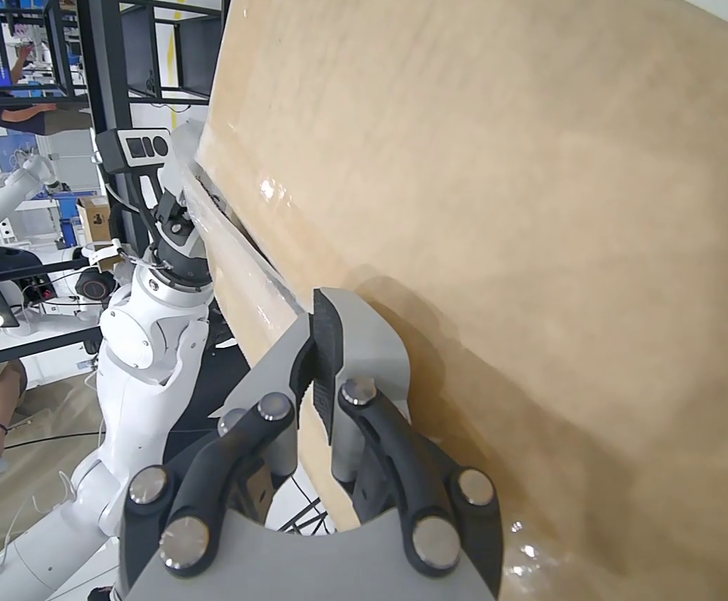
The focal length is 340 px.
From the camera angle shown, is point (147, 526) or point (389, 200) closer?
point (147, 526)

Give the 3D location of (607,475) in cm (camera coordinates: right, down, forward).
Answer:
(6.7, 4.8, 9.7)

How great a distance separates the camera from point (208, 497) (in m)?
0.06

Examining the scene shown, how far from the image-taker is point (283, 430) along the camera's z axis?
0.08m

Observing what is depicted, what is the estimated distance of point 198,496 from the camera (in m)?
0.06

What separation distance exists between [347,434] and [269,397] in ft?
0.07

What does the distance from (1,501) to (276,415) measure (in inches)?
36.46

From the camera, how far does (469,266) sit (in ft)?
0.39

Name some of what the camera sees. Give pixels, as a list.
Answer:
- box (520, 242)

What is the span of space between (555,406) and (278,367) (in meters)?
0.09

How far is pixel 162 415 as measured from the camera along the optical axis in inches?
14.28

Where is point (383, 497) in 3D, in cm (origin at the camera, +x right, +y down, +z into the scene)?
(0.4, 4.5, 7.7)

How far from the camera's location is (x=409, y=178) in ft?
0.42

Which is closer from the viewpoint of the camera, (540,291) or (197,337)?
(540,291)

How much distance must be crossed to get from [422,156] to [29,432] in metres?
0.98

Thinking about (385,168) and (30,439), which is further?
(30,439)

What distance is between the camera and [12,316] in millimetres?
1060

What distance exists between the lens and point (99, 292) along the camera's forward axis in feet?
3.49
